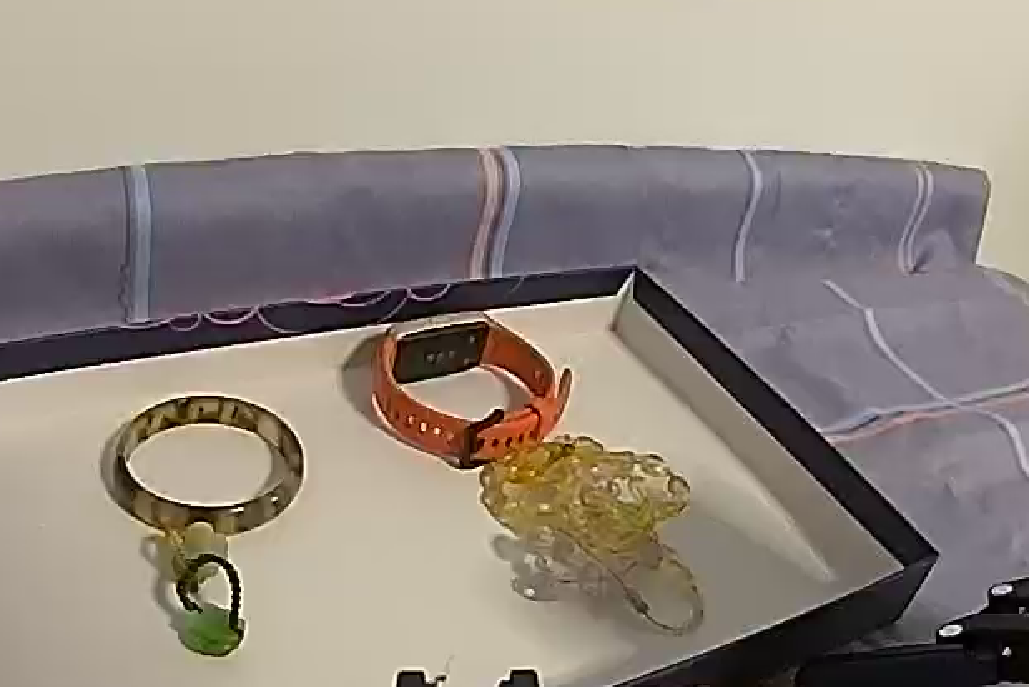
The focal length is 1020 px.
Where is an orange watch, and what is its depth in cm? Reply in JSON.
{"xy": [428, 353], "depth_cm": 37.9}
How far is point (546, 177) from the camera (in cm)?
48.1
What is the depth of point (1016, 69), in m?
0.626
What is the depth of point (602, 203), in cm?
50.1
